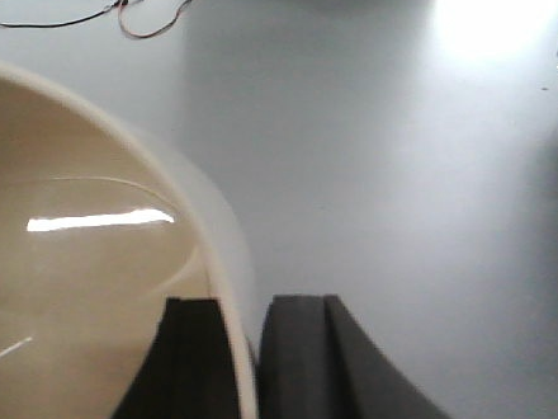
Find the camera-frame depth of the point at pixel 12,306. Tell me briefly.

That's 20 centimetres.

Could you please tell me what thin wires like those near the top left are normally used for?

They are normally used to carry electricity or signals.

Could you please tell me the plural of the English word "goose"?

Geese

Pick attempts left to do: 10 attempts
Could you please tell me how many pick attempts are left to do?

There are 10 attempts left to do.

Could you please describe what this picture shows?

A close-up view of a large, glossy cream-coloured object with a rounded edge above a grey surface, with dark gripper fingers at the bottom and thin wires near the top.

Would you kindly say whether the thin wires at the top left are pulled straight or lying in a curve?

Lying in a curve

